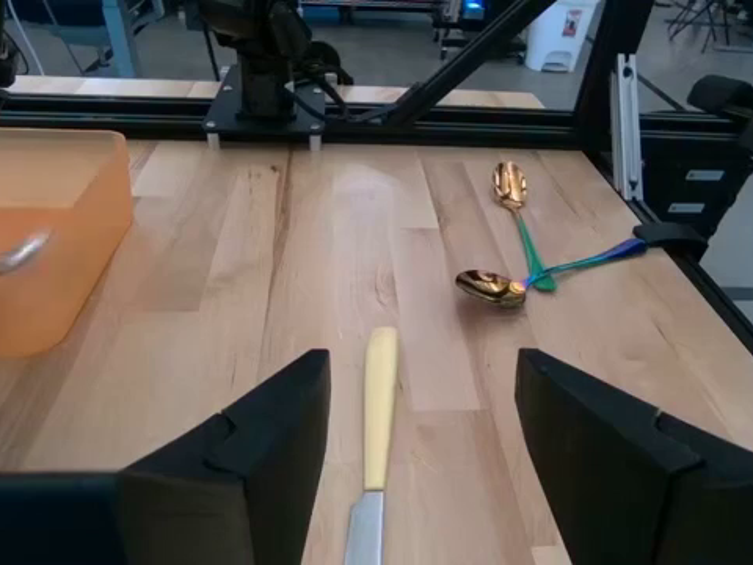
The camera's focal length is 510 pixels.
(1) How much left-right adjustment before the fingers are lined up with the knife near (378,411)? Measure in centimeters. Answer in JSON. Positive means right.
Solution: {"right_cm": -1.1}
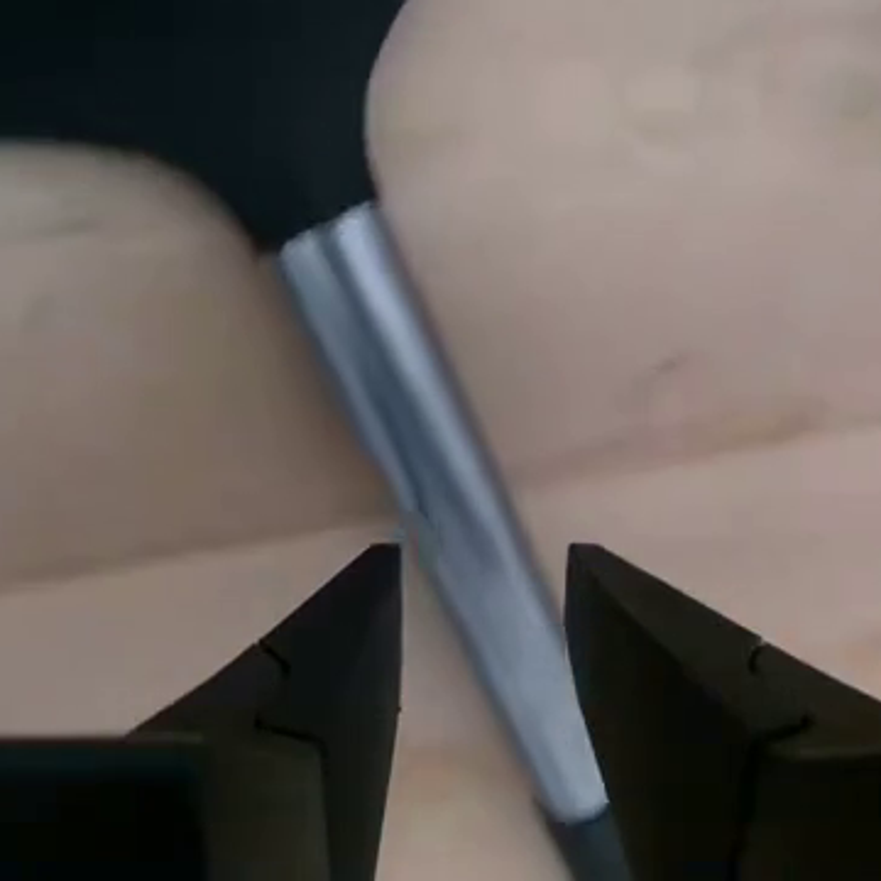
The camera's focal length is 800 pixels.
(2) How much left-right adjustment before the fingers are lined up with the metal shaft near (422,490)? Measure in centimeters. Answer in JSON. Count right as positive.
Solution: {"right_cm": -0.9}
